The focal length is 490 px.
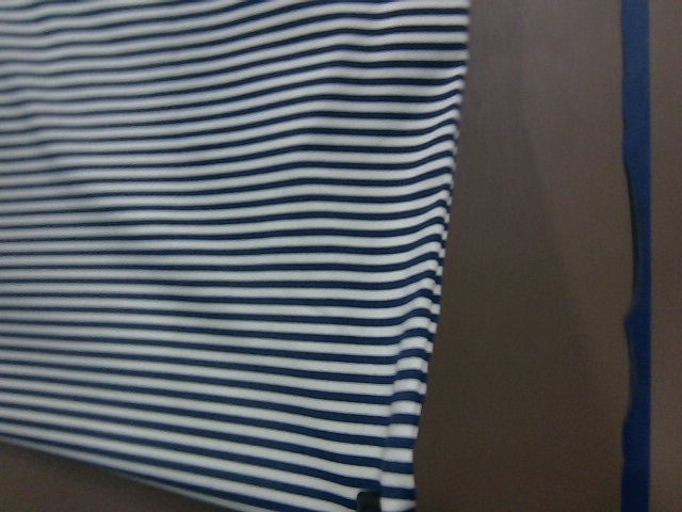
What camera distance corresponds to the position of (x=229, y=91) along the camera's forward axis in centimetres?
24.4

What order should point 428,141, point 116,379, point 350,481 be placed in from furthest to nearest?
point 116,379
point 428,141
point 350,481

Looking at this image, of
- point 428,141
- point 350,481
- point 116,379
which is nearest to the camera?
point 350,481

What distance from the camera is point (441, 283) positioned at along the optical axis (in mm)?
208

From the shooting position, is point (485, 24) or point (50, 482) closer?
point (485, 24)

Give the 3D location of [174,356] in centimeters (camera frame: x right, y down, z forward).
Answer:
(-7.8, 4.7, 22.8)

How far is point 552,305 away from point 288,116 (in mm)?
142

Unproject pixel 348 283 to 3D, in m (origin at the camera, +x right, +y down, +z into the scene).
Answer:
(0.003, 0.012, 0.211)

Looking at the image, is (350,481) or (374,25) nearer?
(350,481)

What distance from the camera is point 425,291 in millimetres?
198

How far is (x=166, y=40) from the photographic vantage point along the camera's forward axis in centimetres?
25.2

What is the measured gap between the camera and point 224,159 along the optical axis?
237 mm

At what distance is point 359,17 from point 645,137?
0.130m

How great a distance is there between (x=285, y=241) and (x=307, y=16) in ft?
0.348

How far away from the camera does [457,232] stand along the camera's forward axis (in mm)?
207

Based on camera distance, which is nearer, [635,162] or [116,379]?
[635,162]

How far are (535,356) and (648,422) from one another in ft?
0.160

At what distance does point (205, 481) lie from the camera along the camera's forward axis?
0.695 feet

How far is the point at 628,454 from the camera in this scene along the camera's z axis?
19.3 centimetres

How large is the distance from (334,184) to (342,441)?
10.9cm

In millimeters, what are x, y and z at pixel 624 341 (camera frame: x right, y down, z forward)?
(111, 34, 194)

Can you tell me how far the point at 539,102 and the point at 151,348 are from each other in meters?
0.203

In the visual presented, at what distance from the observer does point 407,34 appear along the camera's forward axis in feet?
0.707
